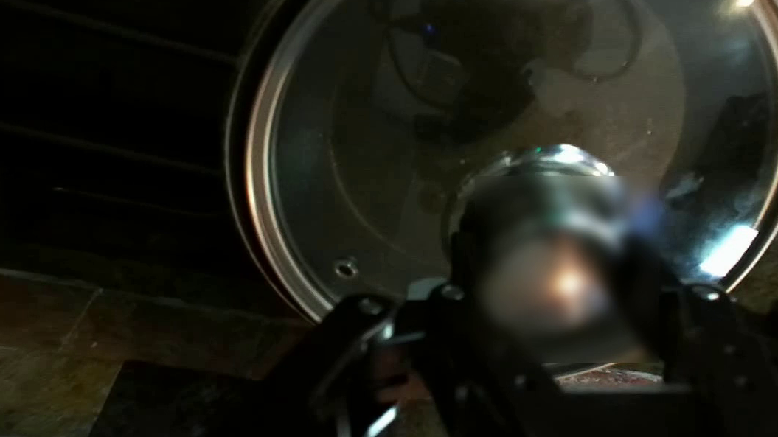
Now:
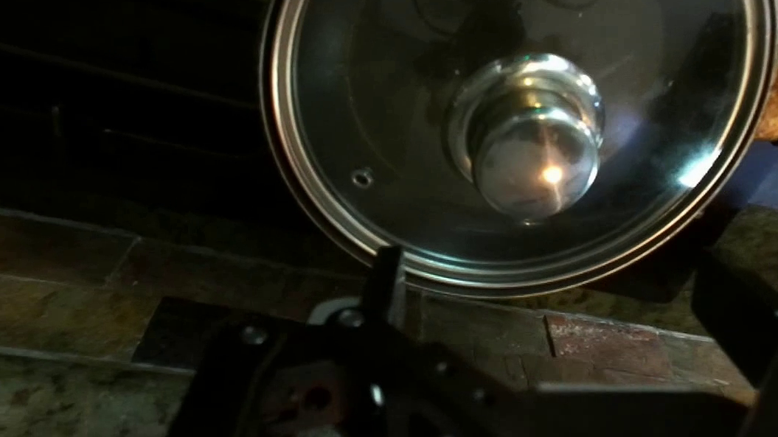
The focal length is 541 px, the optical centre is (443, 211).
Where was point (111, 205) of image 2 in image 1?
[69, 255]
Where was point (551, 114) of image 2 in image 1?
[569, 218]
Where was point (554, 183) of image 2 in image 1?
[570, 294]
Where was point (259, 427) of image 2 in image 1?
on the gripper
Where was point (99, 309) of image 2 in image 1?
[52, 378]
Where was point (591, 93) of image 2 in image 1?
[610, 185]
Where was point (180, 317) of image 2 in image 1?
[144, 384]
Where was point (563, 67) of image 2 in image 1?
[579, 158]
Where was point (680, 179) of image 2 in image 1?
[699, 262]
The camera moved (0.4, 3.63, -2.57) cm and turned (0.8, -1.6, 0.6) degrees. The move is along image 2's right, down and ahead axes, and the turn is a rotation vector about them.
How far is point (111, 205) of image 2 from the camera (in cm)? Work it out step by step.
In image 1: (69, 255)
Lens distortion: small
With the camera's turn undone = (69, 255) rotated by (-0.8, 1.6, -0.6) degrees = (91, 265)
Disparity in y = 265 - 205 = 60 px
Pixels from centre = 265 - 211 = 54 px
Depth = (focal length * move down - pixels from centre * move ahead) / disparity = (541 * 3.63 - 54 * (-2.57)) / 60 = (1963.83 - (-138.78)) / 60 = 2102.61 / 60 = 35.0 cm
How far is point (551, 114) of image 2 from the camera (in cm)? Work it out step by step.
In image 1: (569, 218)
Lens distortion: small
With the camera's turn undone = (569, 218) rotated by (-0.8, 1.6, -0.6) degrees = (585, 224)
Disparity in y = 224 - 114 = 110 px
Pixels from centre = 224 - 211 = 13 px
Depth = (focal length * move down - pixels from centre * move ahead) / disparity = (541 * 3.63 - 13 * (-2.57)) / 110 = (1963.83 - (-33.41)) / 110 = 1997.24 / 110 = 18.2 cm
